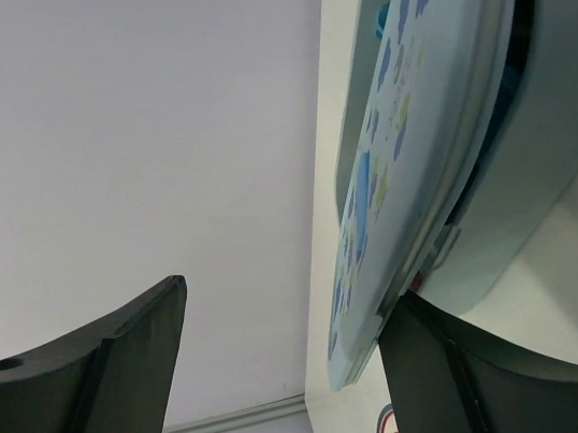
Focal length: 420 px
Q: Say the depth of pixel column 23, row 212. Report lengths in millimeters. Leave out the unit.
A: 431
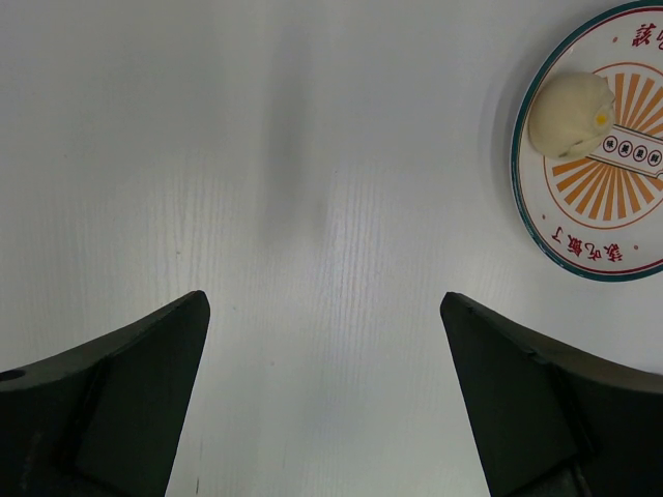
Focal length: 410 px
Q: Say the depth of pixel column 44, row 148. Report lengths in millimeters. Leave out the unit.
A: 260
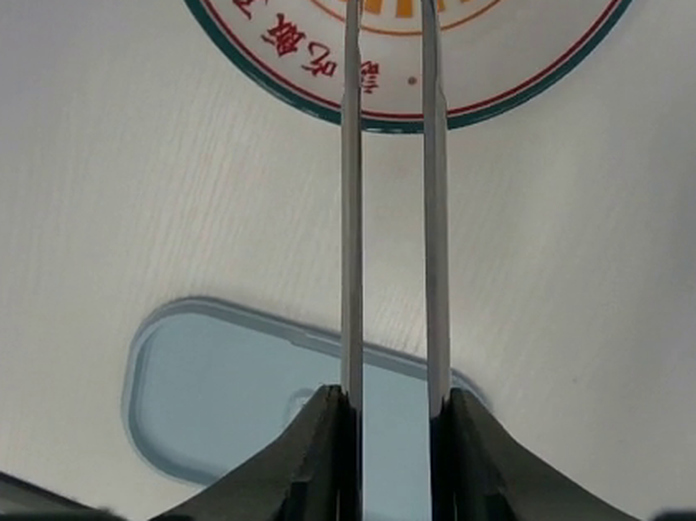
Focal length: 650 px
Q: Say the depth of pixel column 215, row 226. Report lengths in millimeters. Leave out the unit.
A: 313
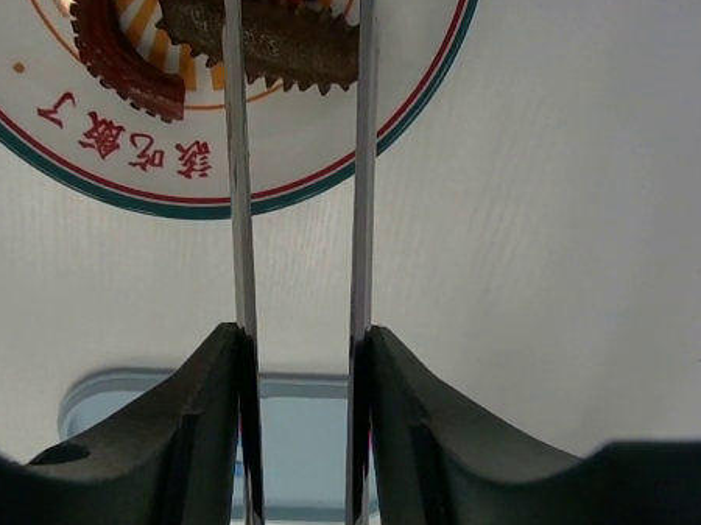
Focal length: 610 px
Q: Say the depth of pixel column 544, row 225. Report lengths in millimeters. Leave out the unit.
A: 279
